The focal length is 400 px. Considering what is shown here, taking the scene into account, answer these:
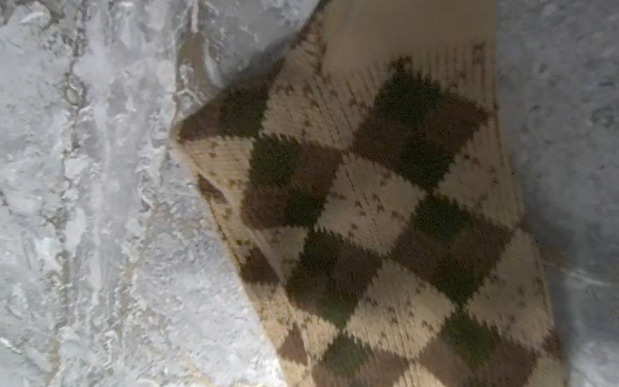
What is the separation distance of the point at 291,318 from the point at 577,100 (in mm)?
102

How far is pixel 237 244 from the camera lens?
127mm

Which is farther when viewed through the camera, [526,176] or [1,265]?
[1,265]

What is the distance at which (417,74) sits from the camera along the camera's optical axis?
3.93 inches

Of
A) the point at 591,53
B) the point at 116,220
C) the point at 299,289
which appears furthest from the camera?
the point at 116,220

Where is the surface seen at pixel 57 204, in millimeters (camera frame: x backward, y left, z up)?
(-164, 91, -4)

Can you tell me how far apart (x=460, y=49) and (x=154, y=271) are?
124 millimetres

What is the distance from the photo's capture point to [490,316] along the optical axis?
4.10 inches

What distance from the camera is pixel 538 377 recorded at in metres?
0.10

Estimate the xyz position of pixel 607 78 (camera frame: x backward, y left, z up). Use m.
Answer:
(-0.096, -0.078, 0.028)

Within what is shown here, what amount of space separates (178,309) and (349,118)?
9.3cm

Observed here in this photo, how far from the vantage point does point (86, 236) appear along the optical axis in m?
0.16

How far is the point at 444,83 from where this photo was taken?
9.9 cm

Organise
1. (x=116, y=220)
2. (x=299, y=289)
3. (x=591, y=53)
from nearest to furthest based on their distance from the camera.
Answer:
(x=591, y=53), (x=299, y=289), (x=116, y=220)

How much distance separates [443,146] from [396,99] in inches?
0.66

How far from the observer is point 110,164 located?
0.502ft

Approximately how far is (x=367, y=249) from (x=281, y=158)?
3.4cm

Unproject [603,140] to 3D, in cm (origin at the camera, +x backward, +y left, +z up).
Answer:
(-9.8, -7.9, 1.3)

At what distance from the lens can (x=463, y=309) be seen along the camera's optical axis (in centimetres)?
10.6

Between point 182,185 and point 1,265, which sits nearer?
point 182,185

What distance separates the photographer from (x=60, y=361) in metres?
0.18

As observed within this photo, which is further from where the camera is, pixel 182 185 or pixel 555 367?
pixel 182 185

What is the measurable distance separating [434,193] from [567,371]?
65mm
